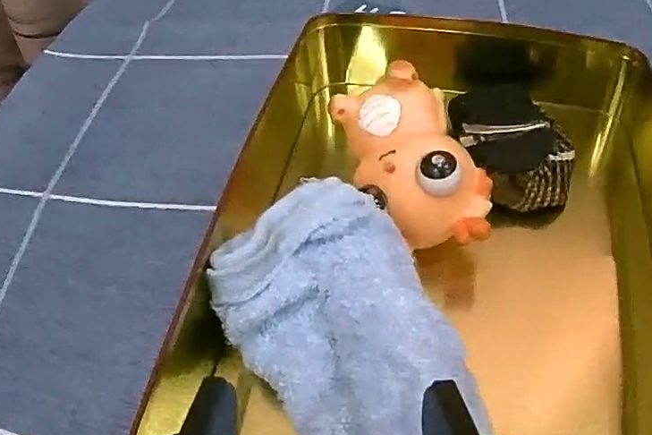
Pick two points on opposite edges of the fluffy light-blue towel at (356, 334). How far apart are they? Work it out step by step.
Physical size ≈ 5.7 cm
Edge pixels: (274, 389), (423, 290)
Apparent size = √((423 - 274)² + (389 - 290)²) = 179 px
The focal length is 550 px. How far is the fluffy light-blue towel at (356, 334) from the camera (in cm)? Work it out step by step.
Depth = focal length × physical size / apparent size = 550 × 5.7 / 179 = 17.5 cm
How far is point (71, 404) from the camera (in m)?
0.200
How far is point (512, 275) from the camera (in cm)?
21.9
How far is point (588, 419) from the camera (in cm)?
17.9
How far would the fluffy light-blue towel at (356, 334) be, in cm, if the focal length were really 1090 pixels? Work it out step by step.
Depth = focal length × physical size / apparent size = 1090 × 5.7 / 179 = 34.7 cm
